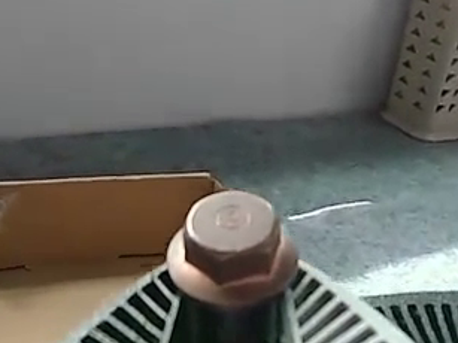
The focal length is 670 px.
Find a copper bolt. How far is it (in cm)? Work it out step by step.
Location: (231, 257)
Edges: (174, 282), (279, 224)
Span in the image = √((279 − 174)² + (282 − 224)²) = 120 px
True span ≈ 2.0 cm
Distance = focal length × true span ÷ span in the image = 670 × 2.0 ÷ 120 = 11.2 cm
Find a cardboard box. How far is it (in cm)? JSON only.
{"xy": [18, 260], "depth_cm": 35.1}
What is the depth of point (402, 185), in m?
0.544
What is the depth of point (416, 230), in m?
0.481
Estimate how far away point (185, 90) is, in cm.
54.9
